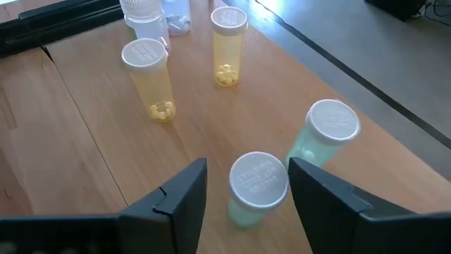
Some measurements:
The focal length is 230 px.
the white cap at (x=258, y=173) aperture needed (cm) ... 2.4
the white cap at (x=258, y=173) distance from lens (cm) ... 9.9
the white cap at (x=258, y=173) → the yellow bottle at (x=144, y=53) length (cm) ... 10.1
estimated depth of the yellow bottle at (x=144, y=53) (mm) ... 141
